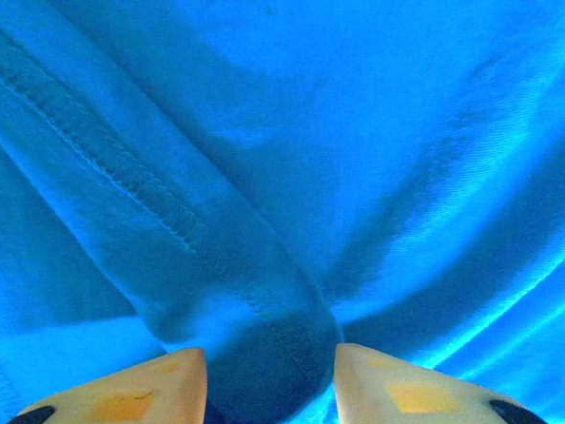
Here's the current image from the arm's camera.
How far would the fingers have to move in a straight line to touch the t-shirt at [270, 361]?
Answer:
The gap is 0.5 in.
